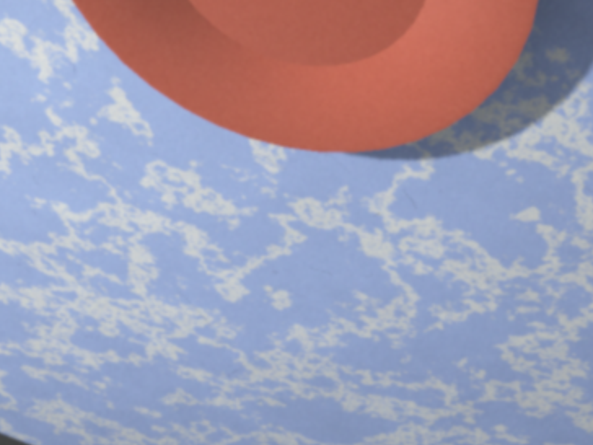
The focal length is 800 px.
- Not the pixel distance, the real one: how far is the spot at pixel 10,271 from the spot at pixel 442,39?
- That's roughly 369 millimeters.
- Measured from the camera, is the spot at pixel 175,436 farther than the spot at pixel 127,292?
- yes
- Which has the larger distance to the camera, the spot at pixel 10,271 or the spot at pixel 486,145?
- The farther one is the spot at pixel 10,271.
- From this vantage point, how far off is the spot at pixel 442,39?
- Its depth is about 307 millimeters.
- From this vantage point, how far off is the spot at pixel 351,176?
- Roughly 399 millimeters.
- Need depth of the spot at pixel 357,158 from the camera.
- The camera is 387 millimeters from the spot at pixel 357,158.
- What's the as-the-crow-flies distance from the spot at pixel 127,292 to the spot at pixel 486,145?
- Straight line: 286 millimeters.
